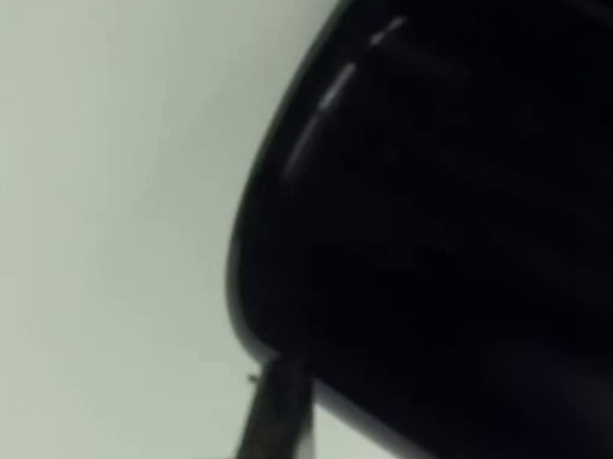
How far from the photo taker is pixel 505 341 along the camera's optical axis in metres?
0.17

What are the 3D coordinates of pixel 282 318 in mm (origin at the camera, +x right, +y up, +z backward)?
(-4, -15, -181)

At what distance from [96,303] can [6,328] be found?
0.122 feet

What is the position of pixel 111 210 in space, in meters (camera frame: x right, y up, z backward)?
(-0.057, 0.006, -0.324)

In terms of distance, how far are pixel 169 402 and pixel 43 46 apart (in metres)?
0.11

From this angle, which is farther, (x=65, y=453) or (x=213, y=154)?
(x=65, y=453)

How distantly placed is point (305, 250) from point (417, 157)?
0.03 meters

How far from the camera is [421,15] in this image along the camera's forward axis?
0.17 meters

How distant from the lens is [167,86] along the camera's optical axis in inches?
11.93

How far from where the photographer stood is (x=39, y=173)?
32.9 cm

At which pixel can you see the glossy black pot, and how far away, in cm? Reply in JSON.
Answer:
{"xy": [507, 198], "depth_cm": 16.1}

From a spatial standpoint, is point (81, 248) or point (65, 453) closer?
point (81, 248)

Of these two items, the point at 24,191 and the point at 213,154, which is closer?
the point at 213,154

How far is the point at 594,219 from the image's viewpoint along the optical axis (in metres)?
0.16

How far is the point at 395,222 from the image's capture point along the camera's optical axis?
16.9 cm

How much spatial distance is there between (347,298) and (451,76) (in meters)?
0.04

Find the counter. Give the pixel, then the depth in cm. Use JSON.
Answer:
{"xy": [77, 18], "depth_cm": 30.7}

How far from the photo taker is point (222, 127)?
0.30 metres

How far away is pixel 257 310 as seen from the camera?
184 mm
